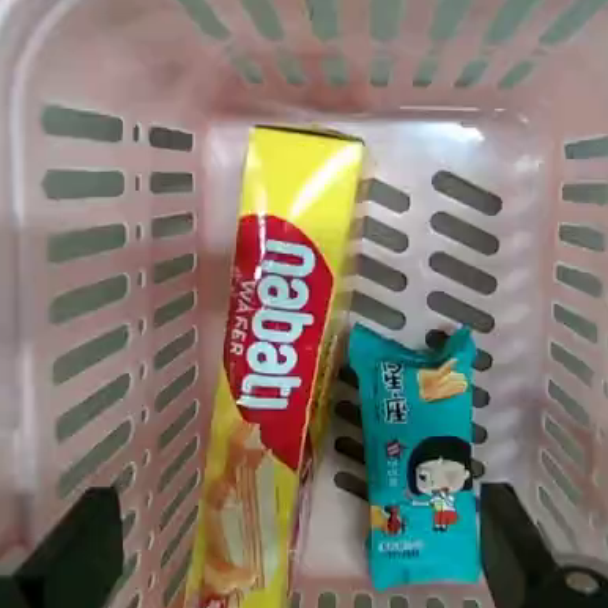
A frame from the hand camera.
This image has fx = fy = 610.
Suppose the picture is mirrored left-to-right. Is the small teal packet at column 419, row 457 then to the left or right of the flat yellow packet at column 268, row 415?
left
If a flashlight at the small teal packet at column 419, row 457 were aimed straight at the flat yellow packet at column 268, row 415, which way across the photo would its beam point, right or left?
left
